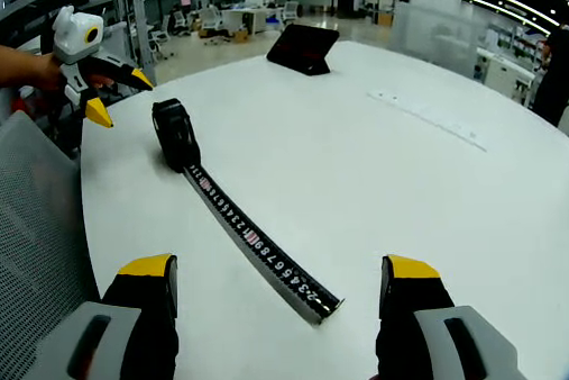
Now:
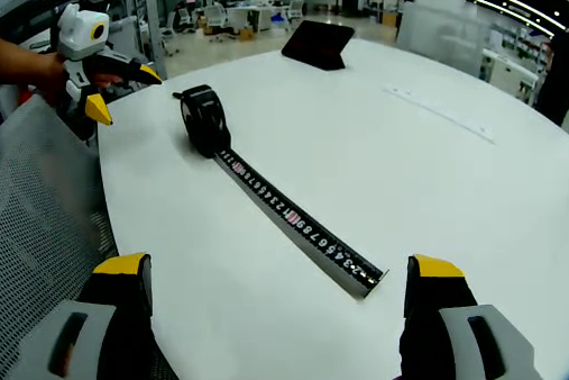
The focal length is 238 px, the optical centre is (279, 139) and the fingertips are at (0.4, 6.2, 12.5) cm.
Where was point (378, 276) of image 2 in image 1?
[334, 304]
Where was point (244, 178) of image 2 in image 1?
[209, 194]
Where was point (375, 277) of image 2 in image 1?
[331, 304]
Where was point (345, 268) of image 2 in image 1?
[299, 293]
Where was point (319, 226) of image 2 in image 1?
[276, 248]
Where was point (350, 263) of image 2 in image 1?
[306, 288]
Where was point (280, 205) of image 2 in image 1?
[240, 224]
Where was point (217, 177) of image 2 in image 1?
[185, 192]
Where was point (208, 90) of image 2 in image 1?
[176, 104]
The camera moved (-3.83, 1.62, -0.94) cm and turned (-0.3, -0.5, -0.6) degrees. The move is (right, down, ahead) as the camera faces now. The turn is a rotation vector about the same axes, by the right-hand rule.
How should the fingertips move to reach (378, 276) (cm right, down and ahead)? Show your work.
Match in image 1: (334, 304)
Lens distortion: too large to triangulate
Estimated depth ≈ 16.1 cm
Right of the camera ≈ 8.1 cm
Down from the camera ≈ 11.3 cm
From the fingertips = (right, down, depth) - fingertips = (8.1, 11.3, 16.1) - (0.4, 6.2, 12.5) = (7.7, 5.1, 3.6) cm
Between the fingers? no
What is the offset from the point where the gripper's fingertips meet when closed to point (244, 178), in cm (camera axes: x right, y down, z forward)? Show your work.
Match in image 1: (209, 194)
Lens distortion: too large to triangulate
Estimated depth ≈ 27.2 cm
Right of the camera = (x - centre x) × depth / focal length = (244 - 279) × 27.2 / 238 = -4.0 cm
Down from the camera = (y - centre y) × depth / focal length = (178 - 139) × 27.2 / 238 = 4.5 cm
From the fingertips = (right, down, depth) - fingertips = (-4.0, 4.5, 27.2) - (0.4, 6.2, 12.5) = (-4.4, -1.7, 14.7) cm
Between the fingers? no
